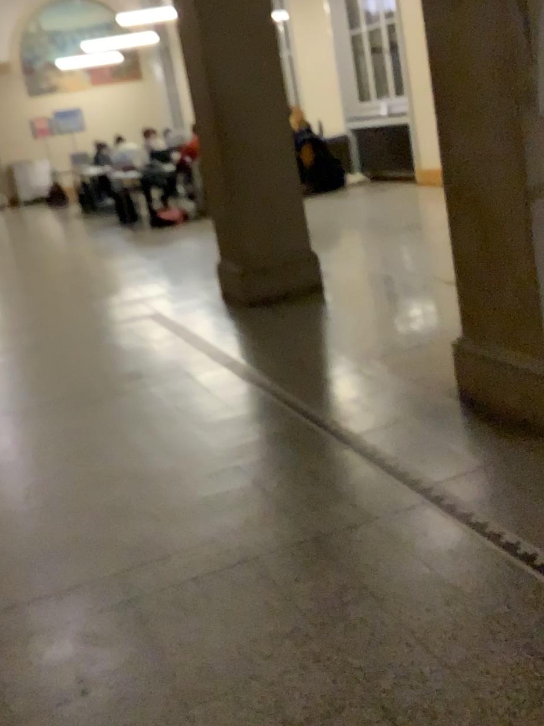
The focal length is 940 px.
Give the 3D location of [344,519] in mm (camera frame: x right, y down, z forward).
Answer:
(237, 512, 3128)

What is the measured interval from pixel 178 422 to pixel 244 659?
1.99 metres

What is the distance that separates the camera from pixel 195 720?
7.32ft

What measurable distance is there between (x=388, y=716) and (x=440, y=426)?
1.74 metres

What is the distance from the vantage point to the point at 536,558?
2.66 m

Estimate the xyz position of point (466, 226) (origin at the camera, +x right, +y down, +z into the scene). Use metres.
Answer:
(0.73, -0.51, 3.52)

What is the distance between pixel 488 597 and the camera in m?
2.52

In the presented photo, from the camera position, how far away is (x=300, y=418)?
4128 mm

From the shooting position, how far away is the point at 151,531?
3.28 meters

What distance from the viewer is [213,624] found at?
104 inches

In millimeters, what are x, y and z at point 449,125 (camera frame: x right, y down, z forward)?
(674, -903, 3547)

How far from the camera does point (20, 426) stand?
462cm

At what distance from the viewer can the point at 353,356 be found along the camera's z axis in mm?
4813

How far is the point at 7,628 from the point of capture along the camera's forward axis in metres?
2.78
